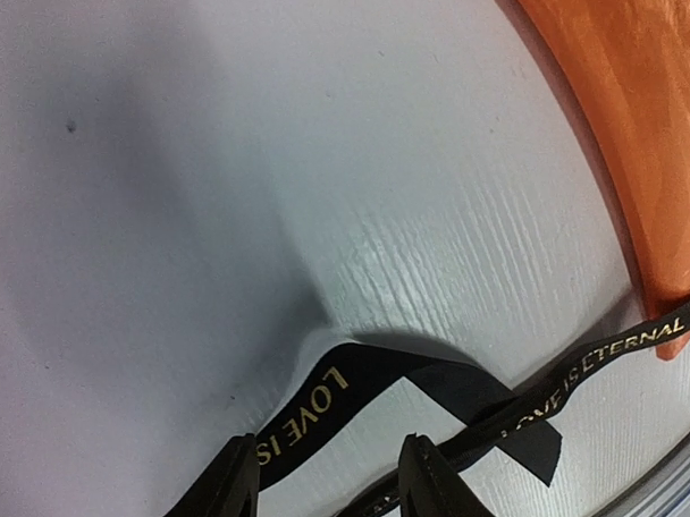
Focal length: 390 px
Of the point at <616, 91> and the point at <627, 491>, is the latter farther from the camera? Return a boolean.
=> True
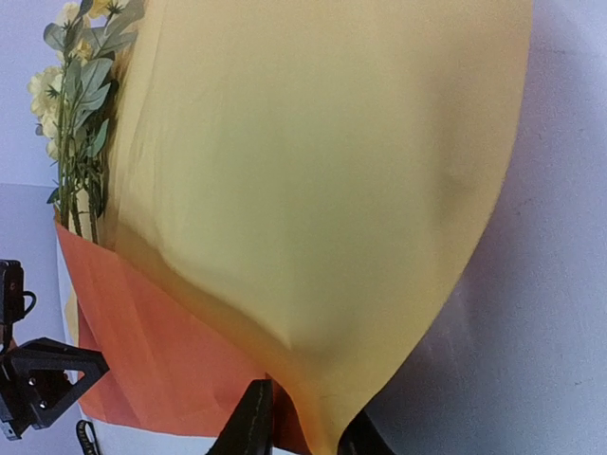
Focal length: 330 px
Of the point at <341, 423> and the point at <304, 229>, is the latter farther from the camera? Return a boolean.
=> True
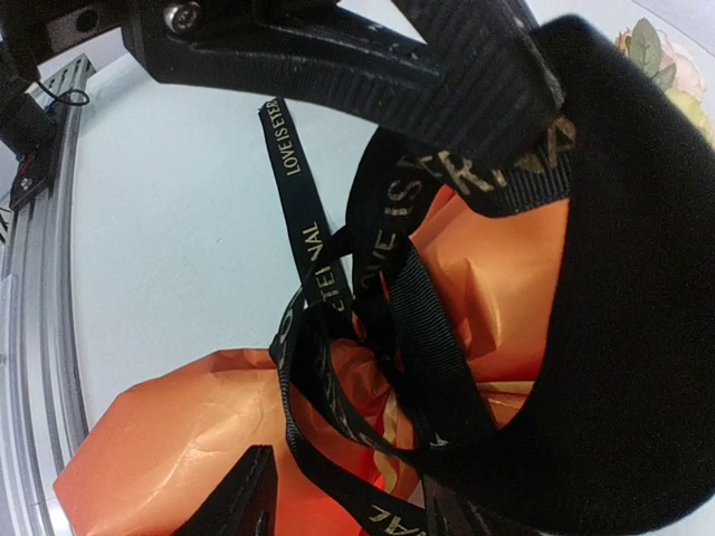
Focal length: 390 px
Of the point at <34, 396> and the point at <98, 456>, is the latter farther from the camera? Return a boolean.
=> False
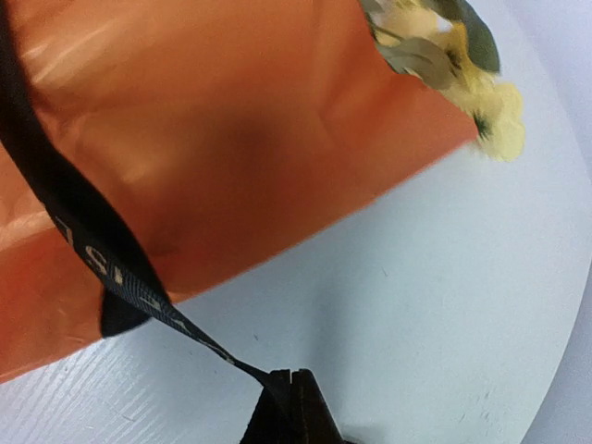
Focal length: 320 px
Of the point at <180, 389> and the point at <555, 221>, is the latter farther from the camera? Return a boolean.
=> True
